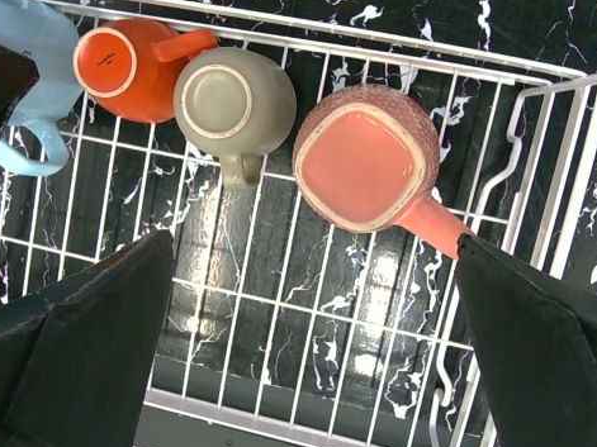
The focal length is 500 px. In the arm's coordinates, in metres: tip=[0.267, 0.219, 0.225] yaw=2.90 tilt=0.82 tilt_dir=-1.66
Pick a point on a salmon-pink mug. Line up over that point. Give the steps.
Salmon-pink mug: at (364, 156)
Where the gripper would land: (337, 220)
Gap right in the image ≈ 0.012 m
Gap up in the image ≈ 0.027 m
Image right, in the arm's axes = (cos(yaw), sin(yaw)) = (cos(2.90), sin(2.90)) = (-0.971, 0.239)
Image up, in the arm's axes = (-sin(yaw), cos(yaw)) = (-0.239, -0.971)
Move = gap right × image right + gap up × image up = 0.012 × (-0.971, 0.239) + 0.027 × (-0.239, -0.971) = (-0.018, -0.023) m
Goal = tip + move = (0.267, 0.219) + (-0.018, -0.023) = (0.249, 0.196) m
Distance to move = √((-0.018)² + (-0.023)²) = 0.029 m
Lined up before moving (within 0.02 m)? 0.029 ≥ 0.02, so no
